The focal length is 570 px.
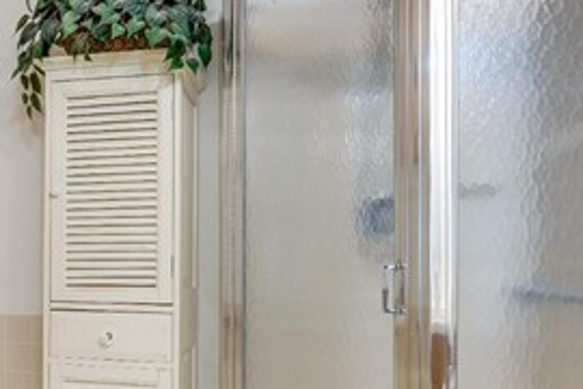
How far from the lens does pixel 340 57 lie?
1.47m

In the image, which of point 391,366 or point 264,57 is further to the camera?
point 264,57

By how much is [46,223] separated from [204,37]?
736mm

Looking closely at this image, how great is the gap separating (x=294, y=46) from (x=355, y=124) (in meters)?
0.31

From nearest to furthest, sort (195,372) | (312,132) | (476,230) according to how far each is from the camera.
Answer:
(476,230), (312,132), (195,372)

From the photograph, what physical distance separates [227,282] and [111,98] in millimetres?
657

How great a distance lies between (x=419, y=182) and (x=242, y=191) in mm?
546

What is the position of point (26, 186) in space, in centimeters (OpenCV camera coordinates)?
(-100, -4, 200)

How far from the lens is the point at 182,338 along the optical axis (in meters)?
1.68

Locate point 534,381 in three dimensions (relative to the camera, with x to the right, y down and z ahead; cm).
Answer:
(44, 37, 122)

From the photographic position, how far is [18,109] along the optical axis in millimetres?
2029

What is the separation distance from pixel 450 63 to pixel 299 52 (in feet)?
1.42

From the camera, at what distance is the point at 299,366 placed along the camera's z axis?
57.4 inches

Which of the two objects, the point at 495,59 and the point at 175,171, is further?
the point at 175,171

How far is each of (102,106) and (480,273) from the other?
1111 millimetres

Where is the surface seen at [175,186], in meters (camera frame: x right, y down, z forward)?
(-0.35, -0.02, 1.66)

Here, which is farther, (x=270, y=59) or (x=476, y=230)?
(x=270, y=59)

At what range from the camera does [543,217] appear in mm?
1250

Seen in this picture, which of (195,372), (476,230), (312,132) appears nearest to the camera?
(476,230)

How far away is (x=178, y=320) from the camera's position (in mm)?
1636

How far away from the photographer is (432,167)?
1.22 metres

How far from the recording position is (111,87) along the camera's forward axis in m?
1.68

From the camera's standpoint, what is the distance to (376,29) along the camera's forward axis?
1392 millimetres
